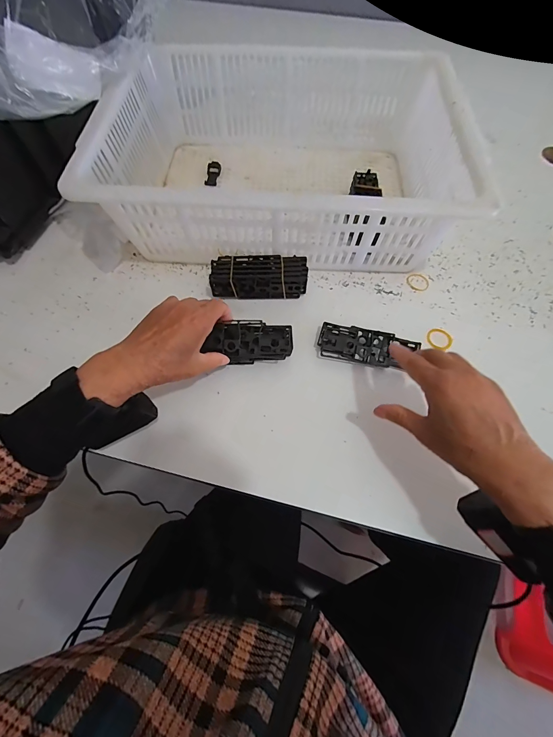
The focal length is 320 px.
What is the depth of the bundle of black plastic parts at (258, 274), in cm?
45.0
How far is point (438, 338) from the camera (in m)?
0.428
